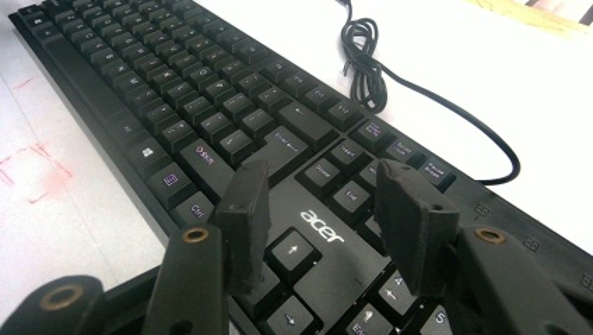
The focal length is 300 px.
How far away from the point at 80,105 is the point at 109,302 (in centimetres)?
17.5

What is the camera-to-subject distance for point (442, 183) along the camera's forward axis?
14.8 centimetres

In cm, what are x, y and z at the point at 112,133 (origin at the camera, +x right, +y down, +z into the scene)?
(-10.2, -1.9, 16.9)

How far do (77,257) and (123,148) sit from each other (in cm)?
5.8

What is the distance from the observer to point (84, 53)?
218 mm

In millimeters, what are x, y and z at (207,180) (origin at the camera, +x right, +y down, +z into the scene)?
(-43, 6, 148)

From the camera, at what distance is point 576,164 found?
18.8 cm

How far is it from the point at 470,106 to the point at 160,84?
0.21 metres

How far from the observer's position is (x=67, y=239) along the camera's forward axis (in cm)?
15.0

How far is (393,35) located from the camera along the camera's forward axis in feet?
0.90

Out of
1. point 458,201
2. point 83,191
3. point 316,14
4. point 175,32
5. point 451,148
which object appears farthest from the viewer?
point 316,14

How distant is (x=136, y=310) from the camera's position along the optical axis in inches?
2.48

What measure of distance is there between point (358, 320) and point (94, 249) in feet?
0.42

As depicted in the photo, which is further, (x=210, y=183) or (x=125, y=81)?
(x=125, y=81)

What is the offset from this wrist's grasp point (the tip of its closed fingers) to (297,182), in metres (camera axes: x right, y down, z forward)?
(-0.008, -0.001, 0.039)

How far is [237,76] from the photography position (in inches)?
7.69

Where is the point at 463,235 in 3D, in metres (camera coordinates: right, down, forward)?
(0.038, 0.015, 0.067)

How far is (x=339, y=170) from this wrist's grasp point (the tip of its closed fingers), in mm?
41

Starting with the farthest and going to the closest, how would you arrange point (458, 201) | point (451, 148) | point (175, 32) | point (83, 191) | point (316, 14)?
point (316, 14), point (175, 32), point (451, 148), point (83, 191), point (458, 201)

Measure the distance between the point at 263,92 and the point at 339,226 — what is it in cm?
9.4

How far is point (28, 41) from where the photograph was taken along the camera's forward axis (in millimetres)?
233

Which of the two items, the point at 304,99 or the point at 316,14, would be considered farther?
the point at 316,14

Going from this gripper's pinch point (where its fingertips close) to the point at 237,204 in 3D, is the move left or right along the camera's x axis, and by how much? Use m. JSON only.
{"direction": "left", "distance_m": 0.024}

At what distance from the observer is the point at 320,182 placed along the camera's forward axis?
0.15m

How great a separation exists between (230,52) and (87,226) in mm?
145

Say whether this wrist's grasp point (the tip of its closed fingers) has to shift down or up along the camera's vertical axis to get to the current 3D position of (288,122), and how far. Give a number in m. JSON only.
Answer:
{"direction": "up", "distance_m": 0.034}

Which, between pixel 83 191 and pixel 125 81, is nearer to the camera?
pixel 83 191
